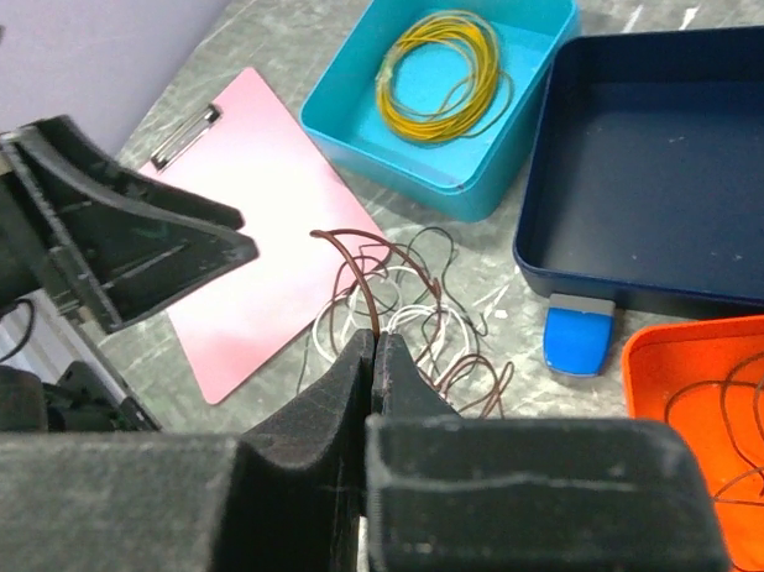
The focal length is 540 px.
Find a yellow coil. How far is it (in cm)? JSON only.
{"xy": [455, 29], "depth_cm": 49.0}
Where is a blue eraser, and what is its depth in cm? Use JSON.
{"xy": [579, 321], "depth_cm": 35.9}
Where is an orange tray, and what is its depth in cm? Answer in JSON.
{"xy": [685, 355], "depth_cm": 34.5}
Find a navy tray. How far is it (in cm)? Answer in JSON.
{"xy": [687, 214], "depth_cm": 37.4}
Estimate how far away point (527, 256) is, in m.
0.395
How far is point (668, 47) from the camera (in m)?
0.374
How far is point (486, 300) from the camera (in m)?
0.411
